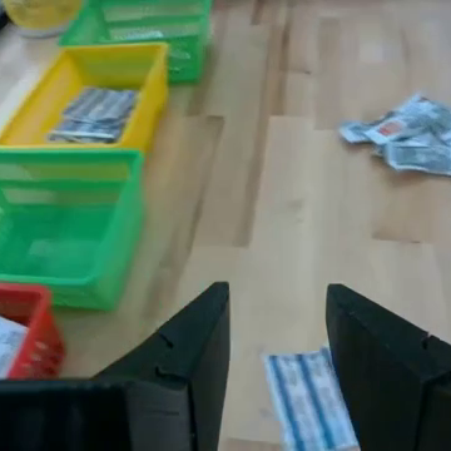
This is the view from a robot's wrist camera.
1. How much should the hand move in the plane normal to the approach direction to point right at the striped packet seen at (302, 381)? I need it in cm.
2.4 to the right; 10.8 down
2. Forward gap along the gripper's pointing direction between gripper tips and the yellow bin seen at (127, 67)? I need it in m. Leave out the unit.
0.339
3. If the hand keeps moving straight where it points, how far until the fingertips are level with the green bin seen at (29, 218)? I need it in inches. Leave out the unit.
8.8
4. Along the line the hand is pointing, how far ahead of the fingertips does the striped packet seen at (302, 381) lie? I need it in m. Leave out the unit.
0.095
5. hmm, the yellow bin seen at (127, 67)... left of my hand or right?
left
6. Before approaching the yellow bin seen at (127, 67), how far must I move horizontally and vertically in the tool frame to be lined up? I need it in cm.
12.8 to the left; 7.0 up
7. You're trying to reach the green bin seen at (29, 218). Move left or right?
left
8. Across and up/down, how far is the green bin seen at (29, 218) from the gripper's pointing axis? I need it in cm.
19.0 to the left; 5.2 down
